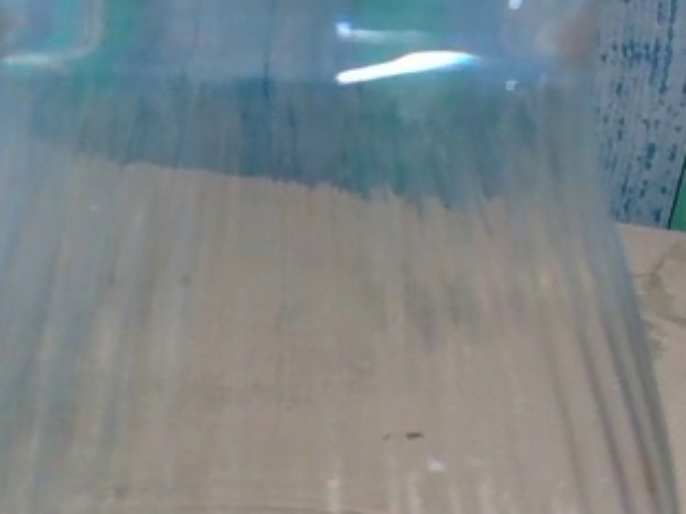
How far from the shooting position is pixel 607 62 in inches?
25.52

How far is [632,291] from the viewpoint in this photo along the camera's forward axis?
19.43 inches

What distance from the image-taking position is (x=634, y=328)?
0.441 m

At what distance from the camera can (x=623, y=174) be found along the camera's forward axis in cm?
67.0

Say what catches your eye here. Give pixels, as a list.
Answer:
- short ribbed clear bottle [271, 495]

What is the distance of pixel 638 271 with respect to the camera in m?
0.529

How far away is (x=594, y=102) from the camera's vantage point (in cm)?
66.4
